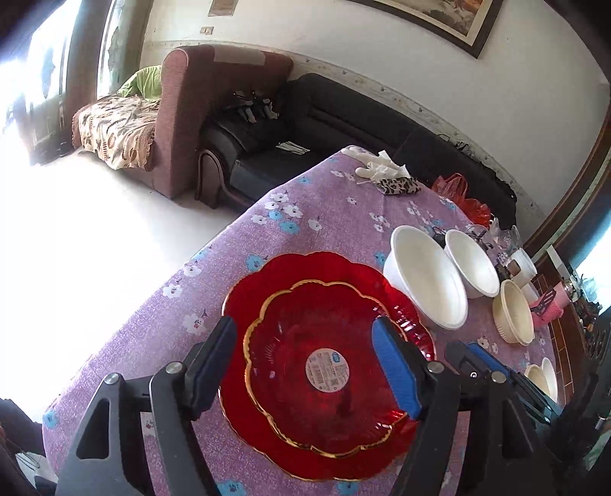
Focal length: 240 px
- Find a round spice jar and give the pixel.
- can't see any round spice jar
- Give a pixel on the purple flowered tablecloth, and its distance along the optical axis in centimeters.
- [306, 214], 32.2cm
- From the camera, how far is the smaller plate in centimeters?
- 20.0cm
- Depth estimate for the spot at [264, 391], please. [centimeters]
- 15.3cm
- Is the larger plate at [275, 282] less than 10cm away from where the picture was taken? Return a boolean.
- false
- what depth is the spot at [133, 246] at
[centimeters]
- 100.1cm
